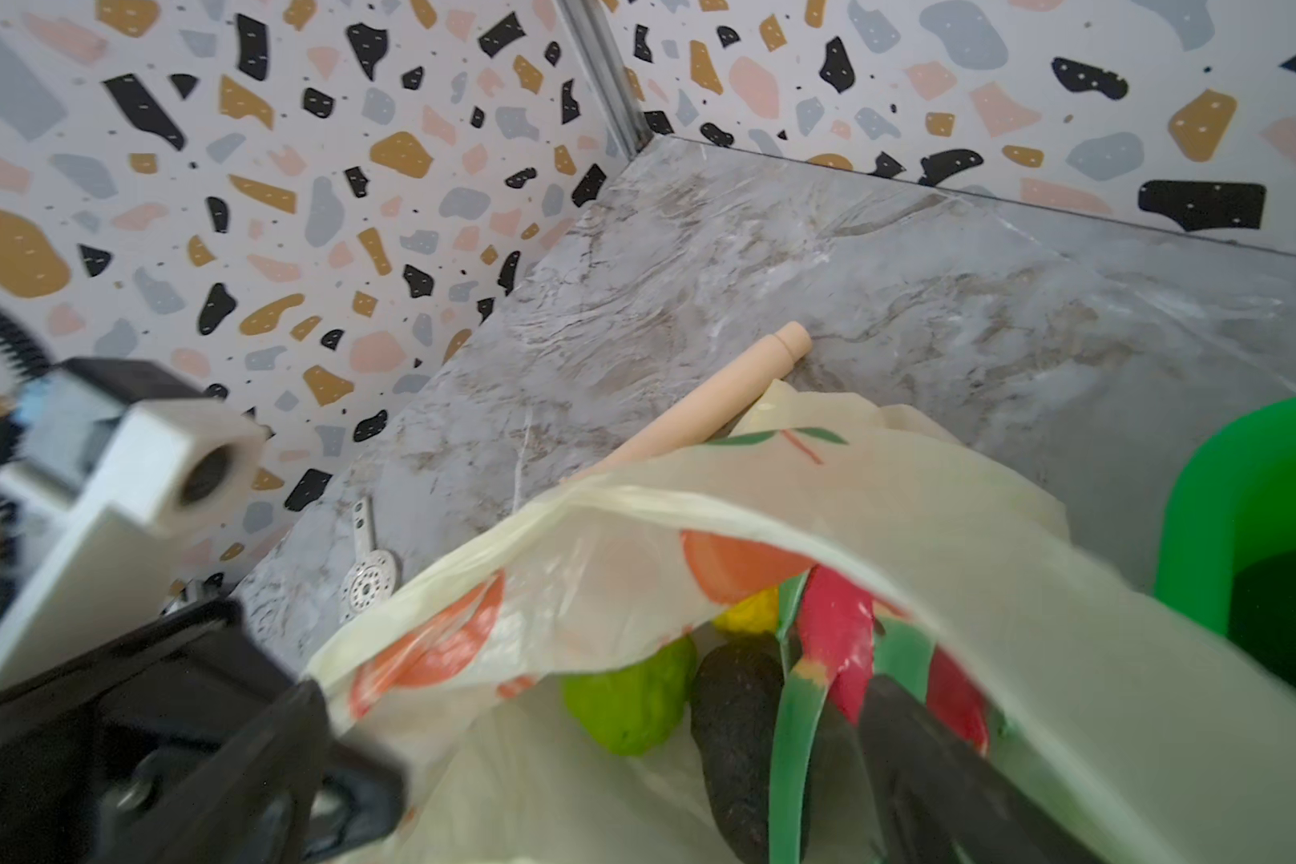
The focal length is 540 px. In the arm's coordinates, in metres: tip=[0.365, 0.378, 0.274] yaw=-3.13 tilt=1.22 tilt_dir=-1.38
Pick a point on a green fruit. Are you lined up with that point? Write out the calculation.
Green fruit: pixel (630, 705)
Where the gripper would land, going straight down: (779, 811)
Error right in the picture ≈ -0.069 m
Error up in the picture ≈ 0.047 m
Picture right, in the arm's axes = (cos(yaw), sin(yaw)) = (cos(-3.13), sin(-3.13)) = (-1.000, -0.012)
Picture up, in the arm's axes = (-sin(yaw), cos(yaw)) = (0.012, -1.000)
Move = error right · picture right + error up · picture up = -0.069 · (-1.000, -0.012) + 0.047 · (0.012, -1.000) = (0.070, -0.046) m
New position = tip + move = (0.365, 0.378) + (0.070, -0.046) = (0.435, 0.332) m
Distance to move = √(0.070² + (-0.046)²) = 0.084 m
Lined up (within 0.02 m)? 0.084 ≥ 0.02, so no
